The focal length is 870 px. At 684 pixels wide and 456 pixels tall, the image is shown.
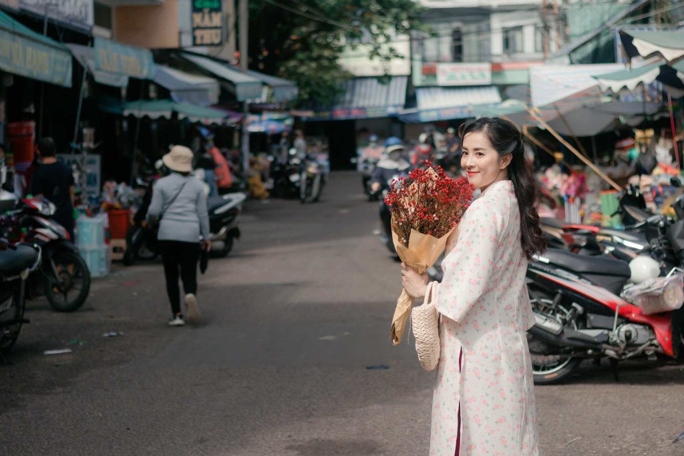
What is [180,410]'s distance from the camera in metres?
5.59

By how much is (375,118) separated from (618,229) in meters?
36.4

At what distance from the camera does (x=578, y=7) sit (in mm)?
22734

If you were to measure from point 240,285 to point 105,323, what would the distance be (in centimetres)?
269

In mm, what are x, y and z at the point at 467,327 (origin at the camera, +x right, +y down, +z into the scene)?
(449, 355, 3102)

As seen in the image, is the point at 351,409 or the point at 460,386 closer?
the point at 460,386

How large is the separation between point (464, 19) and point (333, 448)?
40.9m

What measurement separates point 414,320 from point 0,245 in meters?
4.79

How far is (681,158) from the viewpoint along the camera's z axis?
12180 mm

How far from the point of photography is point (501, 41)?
141 ft

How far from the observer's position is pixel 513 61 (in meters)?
42.4

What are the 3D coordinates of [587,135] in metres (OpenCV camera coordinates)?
(4.35, -1.65, 15.42)

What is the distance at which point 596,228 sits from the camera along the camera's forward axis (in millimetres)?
7852

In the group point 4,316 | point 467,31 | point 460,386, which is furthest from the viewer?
point 467,31

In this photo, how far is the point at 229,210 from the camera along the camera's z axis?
13656mm

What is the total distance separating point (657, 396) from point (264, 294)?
5.42 m

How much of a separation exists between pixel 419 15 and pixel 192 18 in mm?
22873

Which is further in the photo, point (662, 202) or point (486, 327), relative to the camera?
point (662, 202)

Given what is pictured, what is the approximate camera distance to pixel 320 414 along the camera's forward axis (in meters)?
5.47

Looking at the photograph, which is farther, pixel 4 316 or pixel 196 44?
pixel 196 44

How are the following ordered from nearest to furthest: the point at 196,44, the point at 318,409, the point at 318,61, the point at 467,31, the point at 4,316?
the point at 318,409
the point at 4,316
the point at 196,44
the point at 318,61
the point at 467,31

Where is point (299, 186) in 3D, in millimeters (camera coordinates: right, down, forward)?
(-1308, -1277, 26828)

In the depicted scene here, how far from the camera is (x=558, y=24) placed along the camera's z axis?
2822cm
